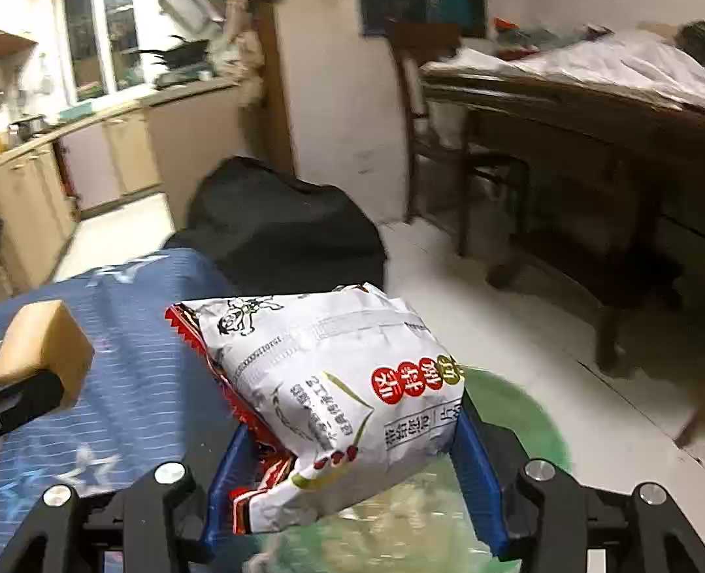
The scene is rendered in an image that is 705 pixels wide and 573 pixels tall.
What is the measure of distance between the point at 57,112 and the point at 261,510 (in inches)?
146.75

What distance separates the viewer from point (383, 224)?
6.148 feet

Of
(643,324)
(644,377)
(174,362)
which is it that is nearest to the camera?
(174,362)

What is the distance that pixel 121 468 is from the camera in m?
0.267

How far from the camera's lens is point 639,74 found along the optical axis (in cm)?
63.7

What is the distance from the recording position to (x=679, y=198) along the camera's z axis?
47.25 inches

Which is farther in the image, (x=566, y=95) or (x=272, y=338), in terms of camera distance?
(x=566, y=95)

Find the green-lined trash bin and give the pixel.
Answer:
(510, 423)

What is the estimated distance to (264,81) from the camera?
1421 mm

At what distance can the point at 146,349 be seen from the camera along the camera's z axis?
1.309ft

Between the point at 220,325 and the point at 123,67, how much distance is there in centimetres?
388.0

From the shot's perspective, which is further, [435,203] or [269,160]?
[435,203]

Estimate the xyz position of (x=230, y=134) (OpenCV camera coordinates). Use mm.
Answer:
(-544, -684, 1652)

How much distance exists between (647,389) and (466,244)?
0.894 m

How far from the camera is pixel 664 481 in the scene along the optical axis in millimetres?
607

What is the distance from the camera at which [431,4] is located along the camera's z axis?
154.3 centimetres

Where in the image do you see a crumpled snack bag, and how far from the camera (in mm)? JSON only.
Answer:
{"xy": [334, 390], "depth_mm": 89}

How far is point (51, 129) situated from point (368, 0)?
8.700ft

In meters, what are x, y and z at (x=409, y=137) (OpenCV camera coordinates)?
(0.247, -0.654, 1.665)
